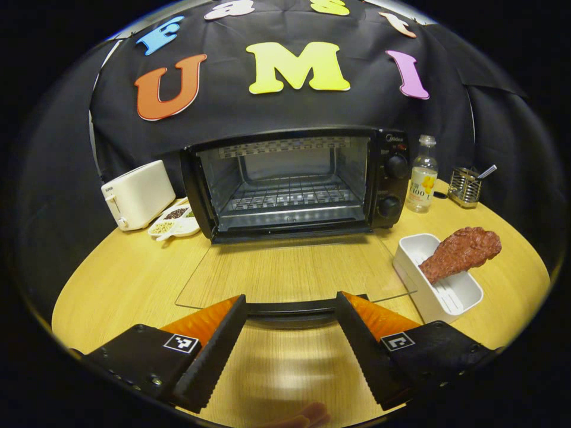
the surface at (233, 312) camera distance:
11 centimeters.
the surface at (247, 282) to the surface at (382, 104) dist:
67 centimeters.
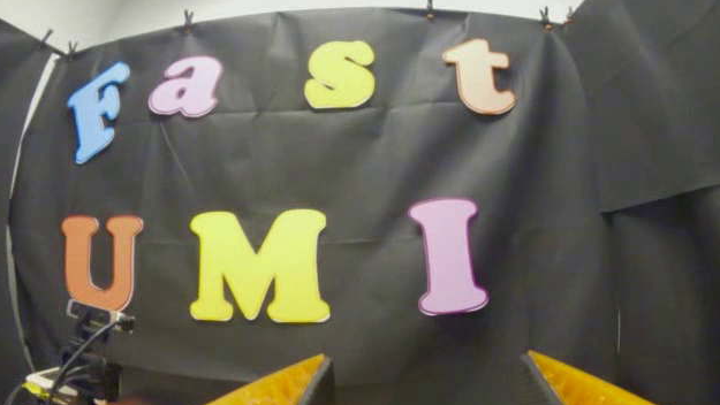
the surface at (182, 52) camera distance:
97 centimeters.
the surface at (130, 245) to the surface at (585, 289) dist:
117 centimeters.
